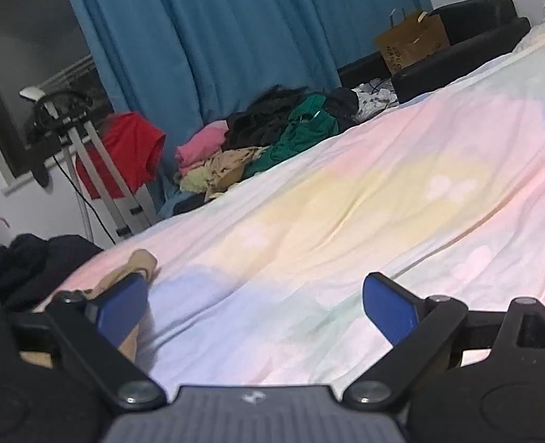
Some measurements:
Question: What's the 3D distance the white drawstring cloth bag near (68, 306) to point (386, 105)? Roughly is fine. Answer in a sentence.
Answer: I don't see the white drawstring cloth bag anywhere in the frame.

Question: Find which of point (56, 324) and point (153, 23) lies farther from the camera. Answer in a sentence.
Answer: Point (153, 23) is the farther one.

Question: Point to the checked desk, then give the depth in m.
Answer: I'd need a view that shows the checked desk, and this one doesn't.

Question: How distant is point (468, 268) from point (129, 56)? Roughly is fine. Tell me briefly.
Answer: Straight line: 1.6 metres.

